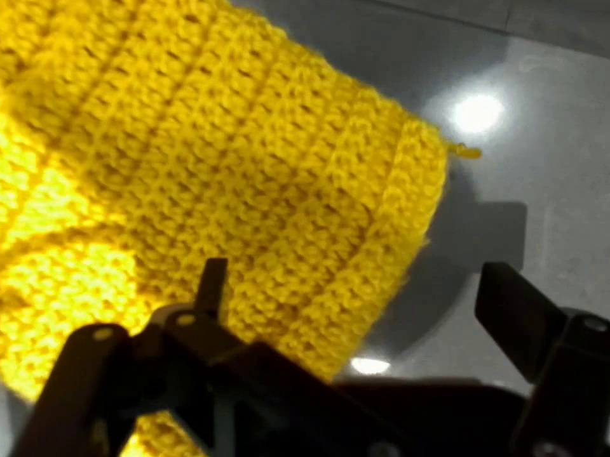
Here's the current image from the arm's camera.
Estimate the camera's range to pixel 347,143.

16.7 centimetres

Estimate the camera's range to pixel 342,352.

16.9 centimetres

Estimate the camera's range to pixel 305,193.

16.5 centimetres

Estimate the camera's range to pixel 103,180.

15.2 centimetres

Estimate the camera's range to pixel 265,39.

16.2 centimetres

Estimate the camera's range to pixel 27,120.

14.8 centimetres

